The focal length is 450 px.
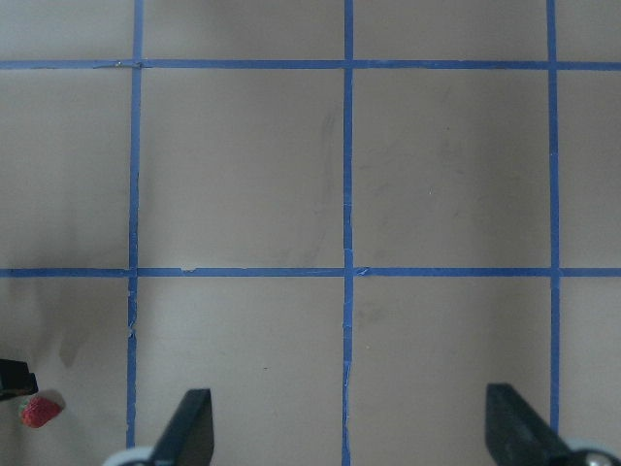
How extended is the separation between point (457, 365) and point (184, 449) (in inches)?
17.75

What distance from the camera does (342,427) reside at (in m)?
0.507

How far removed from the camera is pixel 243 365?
1.664ft

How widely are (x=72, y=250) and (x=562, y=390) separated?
0.577 metres

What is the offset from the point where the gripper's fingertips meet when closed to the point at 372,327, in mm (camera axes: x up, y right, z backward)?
(-48, 56, -349)

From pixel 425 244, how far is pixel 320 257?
0.120 m

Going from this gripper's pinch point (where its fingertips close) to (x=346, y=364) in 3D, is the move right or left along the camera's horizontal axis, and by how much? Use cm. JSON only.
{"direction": "right", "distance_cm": 2.7}

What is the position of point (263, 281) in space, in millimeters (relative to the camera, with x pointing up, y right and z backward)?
(-53, -55, -509)

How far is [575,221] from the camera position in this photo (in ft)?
1.685

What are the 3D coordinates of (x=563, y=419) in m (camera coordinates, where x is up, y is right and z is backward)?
(-0.211, 0.286, -0.510)

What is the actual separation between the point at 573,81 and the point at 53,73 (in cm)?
59.5

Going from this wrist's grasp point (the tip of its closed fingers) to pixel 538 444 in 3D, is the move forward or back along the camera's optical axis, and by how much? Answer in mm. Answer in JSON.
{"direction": "back", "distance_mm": 49}

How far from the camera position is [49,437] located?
0.503 m

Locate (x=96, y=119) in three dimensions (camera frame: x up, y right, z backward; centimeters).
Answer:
(13.0, -24.4, -51.0)

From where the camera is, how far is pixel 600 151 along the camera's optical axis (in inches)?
20.27

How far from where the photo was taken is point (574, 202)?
0.514m

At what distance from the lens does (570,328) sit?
51.2 centimetres

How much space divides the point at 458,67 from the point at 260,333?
0.378 metres

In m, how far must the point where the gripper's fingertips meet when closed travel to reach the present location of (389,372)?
0.370

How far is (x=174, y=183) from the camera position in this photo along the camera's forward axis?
50.9 cm

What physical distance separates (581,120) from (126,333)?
0.572m

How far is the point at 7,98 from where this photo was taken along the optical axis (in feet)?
1.671
